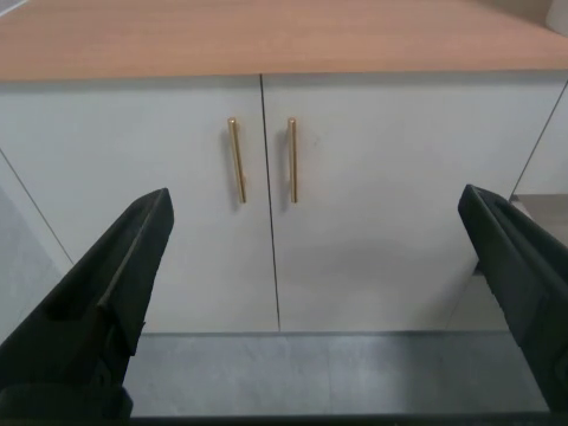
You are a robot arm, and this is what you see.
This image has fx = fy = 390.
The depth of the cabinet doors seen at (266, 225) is 69.2 centimetres.
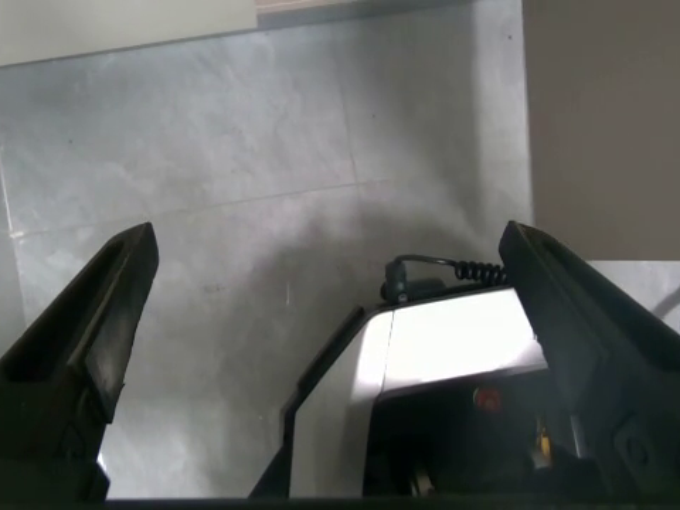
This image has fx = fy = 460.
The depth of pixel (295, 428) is 51.7 centimetres.
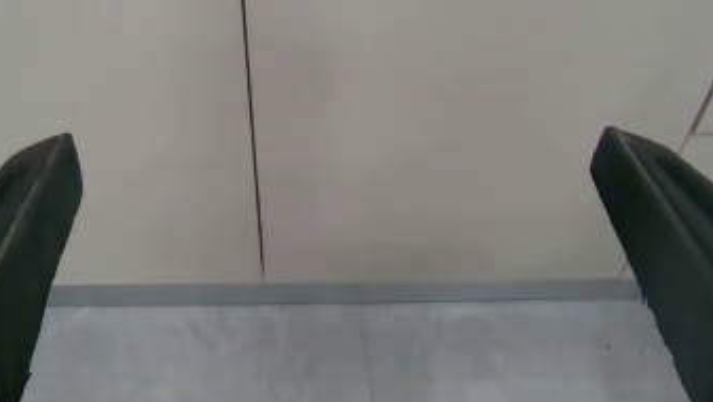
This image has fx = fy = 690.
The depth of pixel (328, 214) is 72.2 centimetres.
